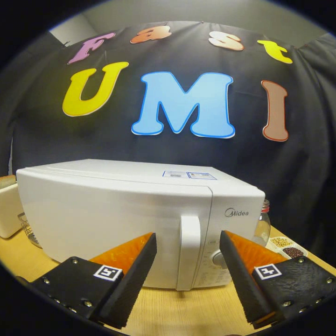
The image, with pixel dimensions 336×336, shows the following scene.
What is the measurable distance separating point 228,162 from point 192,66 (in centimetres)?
45.7

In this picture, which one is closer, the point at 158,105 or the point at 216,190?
the point at 216,190

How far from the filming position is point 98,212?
0.164m

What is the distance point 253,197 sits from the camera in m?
0.154

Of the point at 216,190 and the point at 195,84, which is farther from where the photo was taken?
the point at 195,84

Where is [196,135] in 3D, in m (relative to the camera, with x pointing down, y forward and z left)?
(-0.119, 0.477, -0.089)

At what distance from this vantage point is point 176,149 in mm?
490

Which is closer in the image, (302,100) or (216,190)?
(216,190)

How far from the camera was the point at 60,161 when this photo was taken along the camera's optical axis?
0.545 meters

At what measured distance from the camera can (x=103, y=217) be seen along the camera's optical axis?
164 millimetres

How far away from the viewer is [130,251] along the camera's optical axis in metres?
0.104

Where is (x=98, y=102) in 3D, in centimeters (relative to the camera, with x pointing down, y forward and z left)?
(-29.3, 50.5, 28.0)

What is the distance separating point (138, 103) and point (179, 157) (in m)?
0.266

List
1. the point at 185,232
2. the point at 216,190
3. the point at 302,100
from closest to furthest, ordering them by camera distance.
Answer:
the point at 185,232, the point at 216,190, the point at 302,100

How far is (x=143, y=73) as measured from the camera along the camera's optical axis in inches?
19.30

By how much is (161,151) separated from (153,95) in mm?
233

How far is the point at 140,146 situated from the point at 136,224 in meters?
0.381

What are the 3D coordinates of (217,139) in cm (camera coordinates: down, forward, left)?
(-10.7, 47.2, -15.8)

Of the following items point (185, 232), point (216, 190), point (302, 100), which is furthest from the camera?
point (302, 100)

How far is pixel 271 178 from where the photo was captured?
482 mm

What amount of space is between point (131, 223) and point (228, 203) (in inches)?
4.50

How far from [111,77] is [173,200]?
63.1 cm

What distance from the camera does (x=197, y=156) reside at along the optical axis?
1.591 feet
